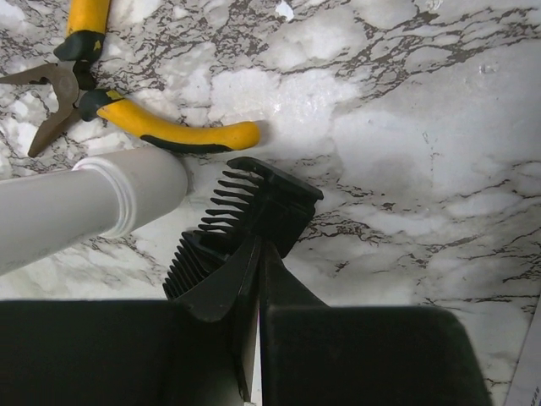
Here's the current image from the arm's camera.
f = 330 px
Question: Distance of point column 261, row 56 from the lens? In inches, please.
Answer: 5.5 in

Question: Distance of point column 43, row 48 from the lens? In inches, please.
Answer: 7.0 in

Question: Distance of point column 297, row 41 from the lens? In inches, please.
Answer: 5.3 in

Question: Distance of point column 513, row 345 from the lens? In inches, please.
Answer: 5.5 in

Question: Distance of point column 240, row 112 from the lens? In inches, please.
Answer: 5.9 in

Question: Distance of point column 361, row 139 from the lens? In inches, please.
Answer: 5.4 in

